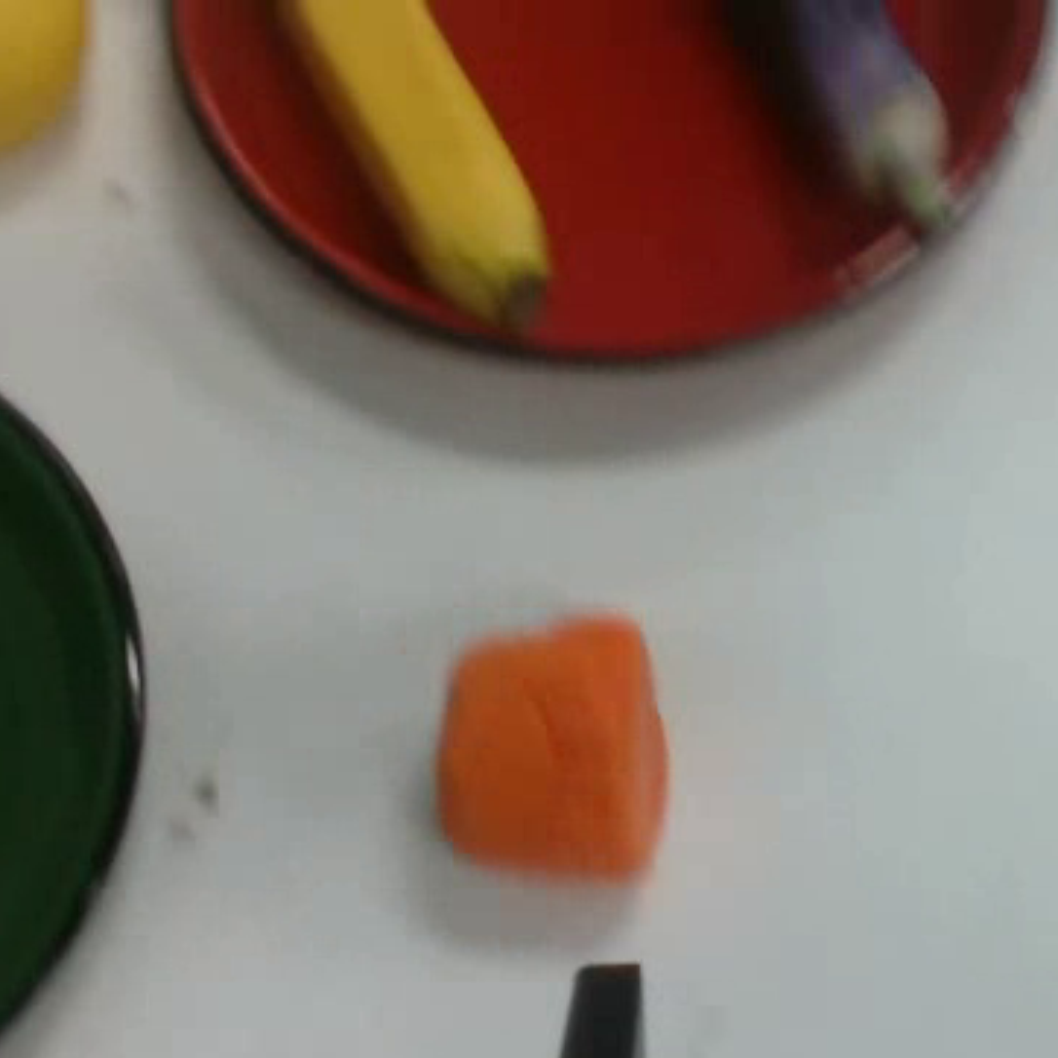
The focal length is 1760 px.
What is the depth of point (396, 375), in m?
0.476
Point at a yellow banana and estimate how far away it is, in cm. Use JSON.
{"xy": [404, 103], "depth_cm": 44.6}
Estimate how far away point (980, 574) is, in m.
0.462
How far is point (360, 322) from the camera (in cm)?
48.0
